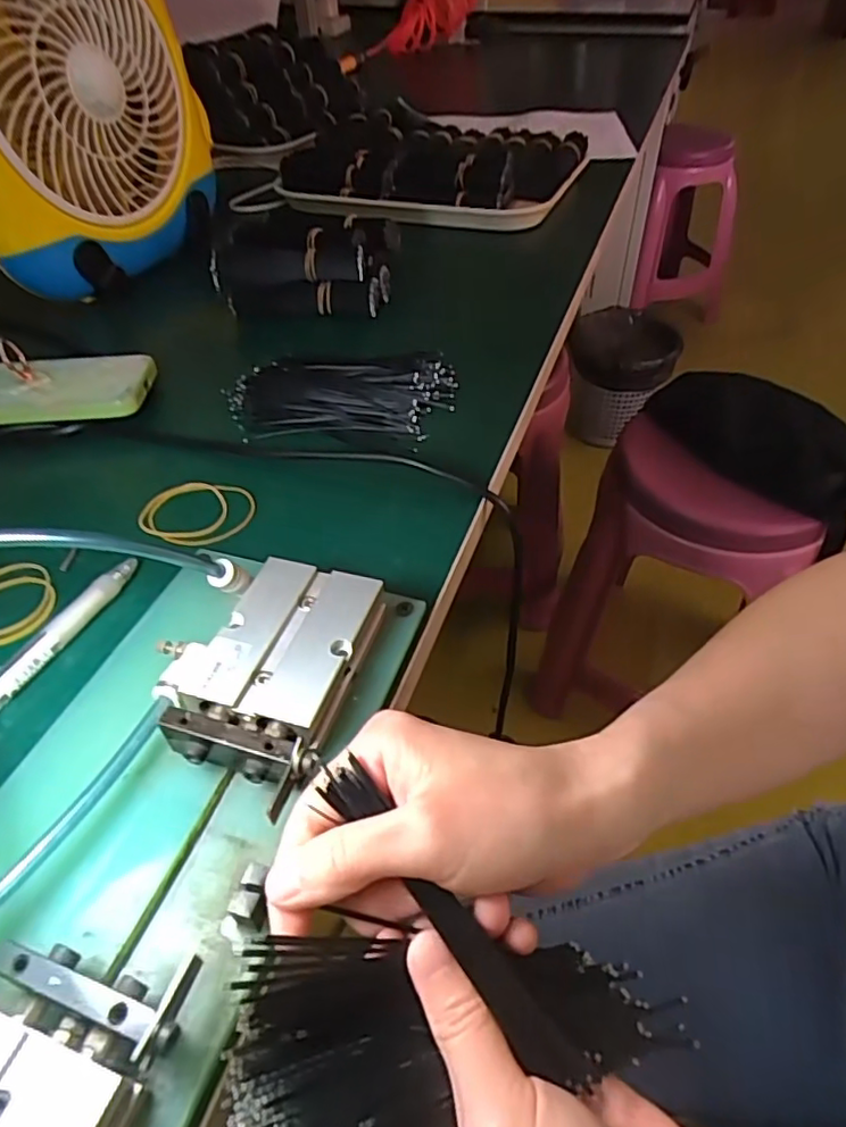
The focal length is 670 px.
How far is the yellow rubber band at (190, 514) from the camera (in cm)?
36.6
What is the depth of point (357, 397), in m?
0.419
